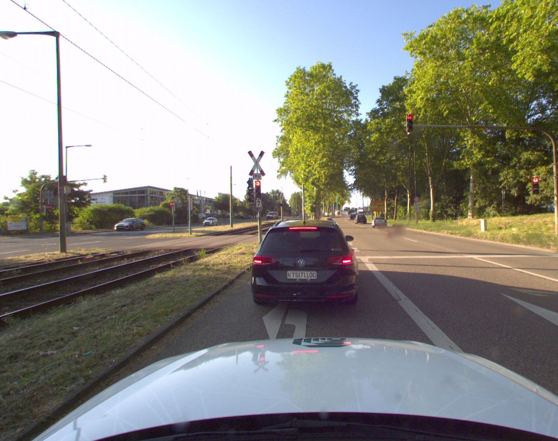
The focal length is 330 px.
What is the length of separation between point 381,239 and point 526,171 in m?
16.0

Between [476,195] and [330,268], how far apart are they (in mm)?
36506

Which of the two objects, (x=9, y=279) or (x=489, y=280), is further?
(x=9, y=279)

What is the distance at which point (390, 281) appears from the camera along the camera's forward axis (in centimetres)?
729

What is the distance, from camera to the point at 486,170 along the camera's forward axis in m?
32.3

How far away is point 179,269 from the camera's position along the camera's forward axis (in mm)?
9525

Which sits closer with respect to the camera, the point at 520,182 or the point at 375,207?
the point at 520,182

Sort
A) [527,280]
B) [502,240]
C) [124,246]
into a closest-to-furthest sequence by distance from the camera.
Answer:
[527,280]
[502,240]
[124,246]

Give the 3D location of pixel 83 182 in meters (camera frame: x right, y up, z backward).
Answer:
(-24.39, 4.78, -44.40)

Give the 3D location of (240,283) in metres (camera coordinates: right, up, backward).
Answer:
(-0.81, -1.39, -7.49)

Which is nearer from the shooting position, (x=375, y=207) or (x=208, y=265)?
(x=208, y=265)

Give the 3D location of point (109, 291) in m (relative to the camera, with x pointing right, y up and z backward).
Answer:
(-3.25, -1.36, -6.82)

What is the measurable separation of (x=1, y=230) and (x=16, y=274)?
104 ft

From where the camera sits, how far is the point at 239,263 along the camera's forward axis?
9640 millimetres

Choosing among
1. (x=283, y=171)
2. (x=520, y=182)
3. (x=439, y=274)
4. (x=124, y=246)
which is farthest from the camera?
(x=283, y=171)

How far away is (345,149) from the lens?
114 ft

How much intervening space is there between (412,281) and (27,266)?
42.8 ft

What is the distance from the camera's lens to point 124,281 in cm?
863

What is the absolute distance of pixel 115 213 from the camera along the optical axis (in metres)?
51.5

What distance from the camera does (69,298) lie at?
688 cm

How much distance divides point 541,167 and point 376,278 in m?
26.1

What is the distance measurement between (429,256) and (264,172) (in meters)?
8.43

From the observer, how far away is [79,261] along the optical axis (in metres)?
14.0
